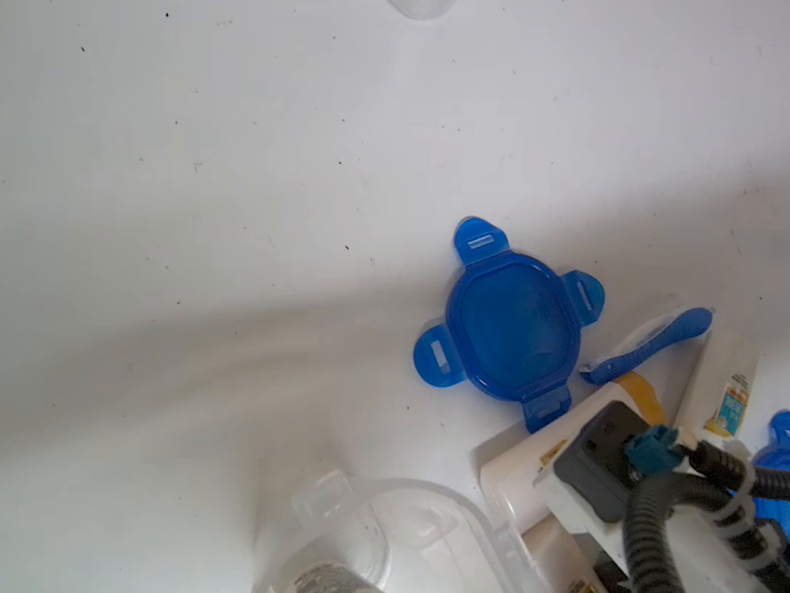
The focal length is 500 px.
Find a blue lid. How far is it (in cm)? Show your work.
Pixel: (506, 339)
Opposite edges: (449, 298), (577, 358)
Span in the image = √((577 − 449)² + (358 − 298)²) = 141 px
True span ≈ 8.6 cm
Distance = focal length × true span ÷ span in the image = 500 × 8.6 ÷ 141 = 30.5 cm
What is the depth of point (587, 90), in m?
0.346
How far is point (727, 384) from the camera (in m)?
0.306
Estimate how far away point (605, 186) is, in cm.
33.7
